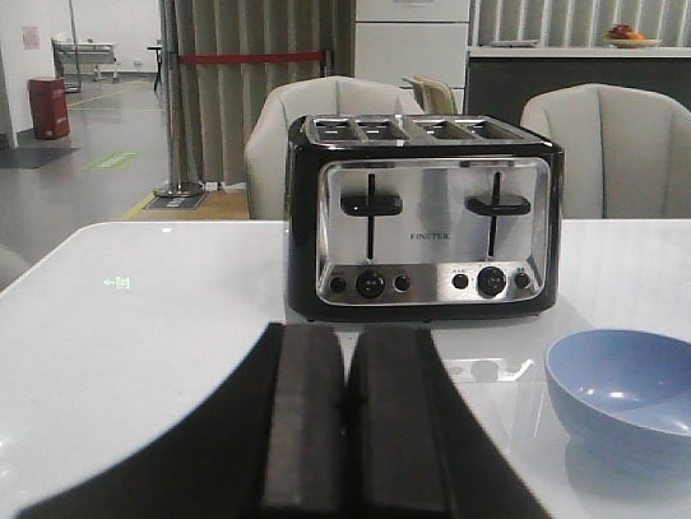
The surface at (x=542, y=514) is at a depth of 0.07 meters.
When the surface at (x=297, y=339) and the surface at (x=402, y=197) are compared by camera distance, the farther is the surface at (x=402, y=197).
The picture puts the surface at (x=207, y=259) at a depth of 0.78 meters.
The camera depth at the surface at (x=574, y=148) is 1.48 meters.
The depth of the surface at (x=647, y=171) is 1.48 meters.
